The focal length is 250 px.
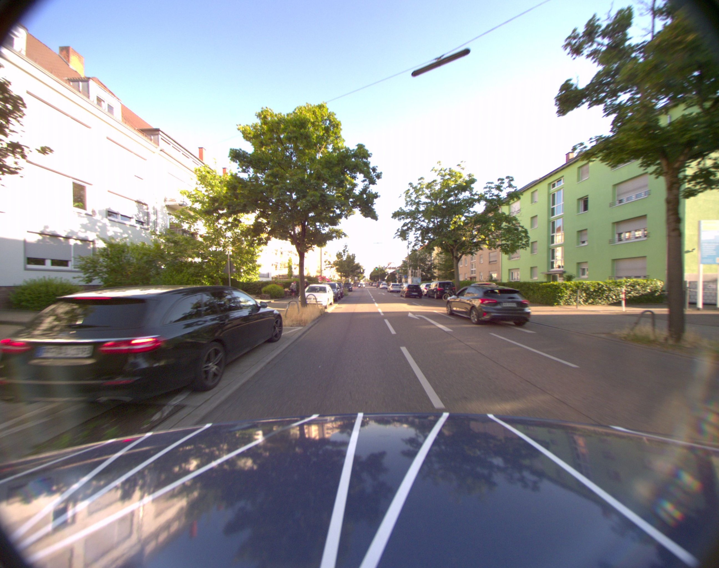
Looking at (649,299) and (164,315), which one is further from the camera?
(649,299)

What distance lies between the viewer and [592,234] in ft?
66.3

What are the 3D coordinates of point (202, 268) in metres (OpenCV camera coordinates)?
(-11.70, -1.34, 18.64)

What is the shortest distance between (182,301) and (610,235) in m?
26.3

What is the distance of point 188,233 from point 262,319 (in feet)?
57.8

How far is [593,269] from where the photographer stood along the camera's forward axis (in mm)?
20195

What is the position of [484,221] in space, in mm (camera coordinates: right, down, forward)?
(9846, -5199, 20174)

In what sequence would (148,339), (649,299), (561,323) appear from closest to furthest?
(148,339)
(561,323)
(649,299)

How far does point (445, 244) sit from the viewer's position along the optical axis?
21.1 m

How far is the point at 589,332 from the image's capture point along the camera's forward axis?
317 inches

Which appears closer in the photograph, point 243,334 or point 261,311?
point 243,334

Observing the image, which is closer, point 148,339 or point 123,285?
point 148,339

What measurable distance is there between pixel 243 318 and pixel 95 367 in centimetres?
234

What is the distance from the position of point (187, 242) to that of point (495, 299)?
1603 centimetres

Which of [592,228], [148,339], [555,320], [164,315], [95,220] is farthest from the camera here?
[592,228]

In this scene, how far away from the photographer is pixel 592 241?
2027cm

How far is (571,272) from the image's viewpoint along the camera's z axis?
2243cm

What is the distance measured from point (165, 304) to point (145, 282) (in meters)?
11.1

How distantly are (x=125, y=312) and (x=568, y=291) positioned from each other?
62.6 ft

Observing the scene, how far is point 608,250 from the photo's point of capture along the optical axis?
748 inches

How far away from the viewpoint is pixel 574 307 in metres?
13.9

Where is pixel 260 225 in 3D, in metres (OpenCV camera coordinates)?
(-4.48, -2.73, 11.27)

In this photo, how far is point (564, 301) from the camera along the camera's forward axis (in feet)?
48.8
